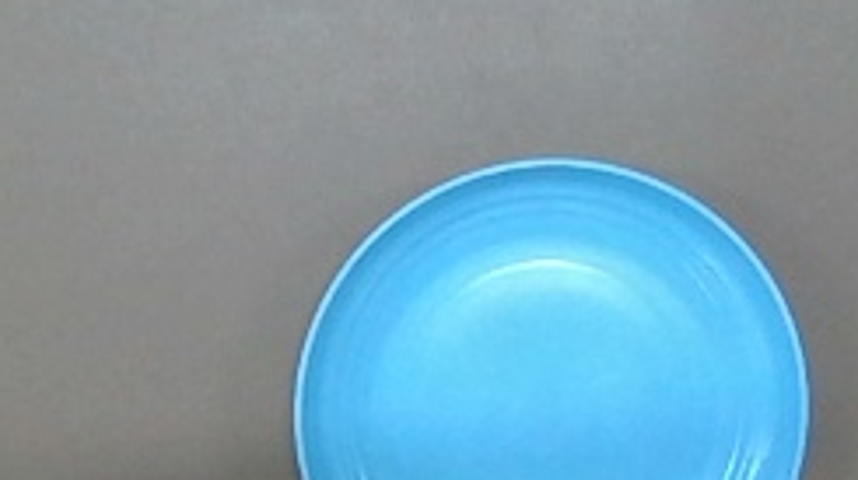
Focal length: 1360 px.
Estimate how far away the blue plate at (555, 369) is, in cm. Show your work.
Physical size ≈ 19.7 cm
Opposite edges: (295, 411), (807, 411)
Size in the image = 807 - 295 = 512 px
Distance from the camera = focal length × physical size / size in the image = 1360 × 19.7 / 512 = 52.3 cm
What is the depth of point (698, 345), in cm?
53.2
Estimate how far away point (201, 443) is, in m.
0.549
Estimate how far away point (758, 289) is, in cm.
51.4
